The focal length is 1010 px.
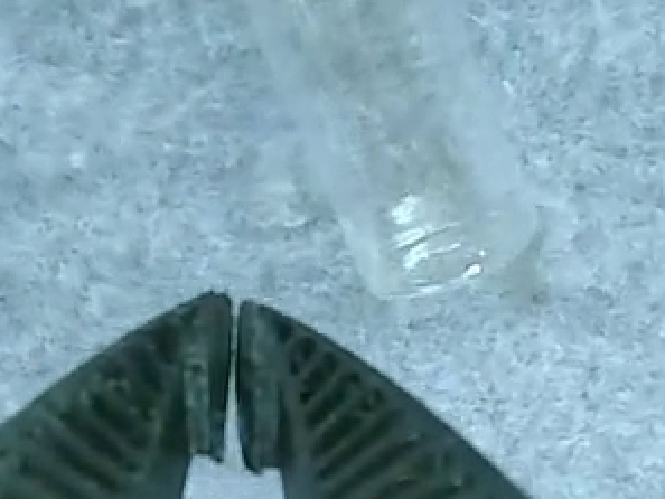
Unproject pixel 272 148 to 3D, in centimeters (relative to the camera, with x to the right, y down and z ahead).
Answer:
(-1.5, -2.4, 24.3)

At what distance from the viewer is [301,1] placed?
0.764ft

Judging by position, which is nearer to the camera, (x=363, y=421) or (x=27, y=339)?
(x=363, y=421)

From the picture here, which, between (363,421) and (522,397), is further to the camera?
(522,397)

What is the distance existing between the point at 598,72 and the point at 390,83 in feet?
0.163

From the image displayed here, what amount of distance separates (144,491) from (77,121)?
15.8cm

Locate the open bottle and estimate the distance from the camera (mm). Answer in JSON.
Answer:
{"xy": [379, 81], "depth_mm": 239}

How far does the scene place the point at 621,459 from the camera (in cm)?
27.2

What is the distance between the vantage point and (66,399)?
4.29 inches

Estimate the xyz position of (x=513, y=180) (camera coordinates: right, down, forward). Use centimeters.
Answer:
(4.4, -1.7, 24.7)

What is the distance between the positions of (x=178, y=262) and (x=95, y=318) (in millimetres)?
26

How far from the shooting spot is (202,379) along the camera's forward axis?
11.7 cm

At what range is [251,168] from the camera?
24.5cm

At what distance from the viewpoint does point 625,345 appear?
0.262m

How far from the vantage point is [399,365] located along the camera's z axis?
26.2cm

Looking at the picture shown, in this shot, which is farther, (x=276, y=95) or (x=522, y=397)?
(x=522, y=397)

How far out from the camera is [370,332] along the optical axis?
25.9cm

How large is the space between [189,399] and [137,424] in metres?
0.011
